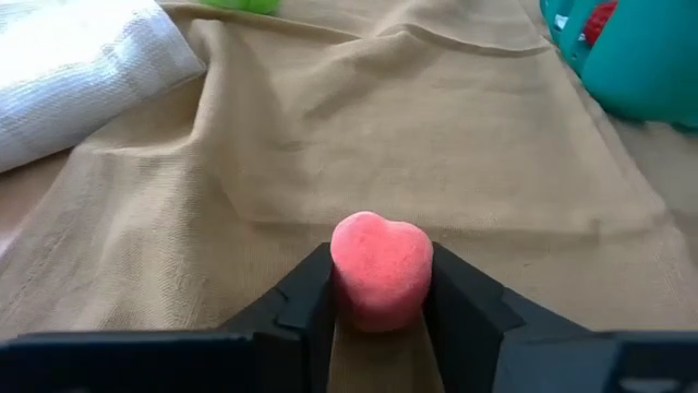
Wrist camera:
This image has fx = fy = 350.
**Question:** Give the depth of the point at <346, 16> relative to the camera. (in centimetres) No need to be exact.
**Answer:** 20 centimeters

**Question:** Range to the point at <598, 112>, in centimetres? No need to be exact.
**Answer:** 17 centimeters

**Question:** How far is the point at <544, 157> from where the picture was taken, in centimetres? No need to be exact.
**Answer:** 15 centimeters

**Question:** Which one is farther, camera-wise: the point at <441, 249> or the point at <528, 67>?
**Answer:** the point at <528, 67>

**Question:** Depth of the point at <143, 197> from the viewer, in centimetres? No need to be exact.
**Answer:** 11 centimeters

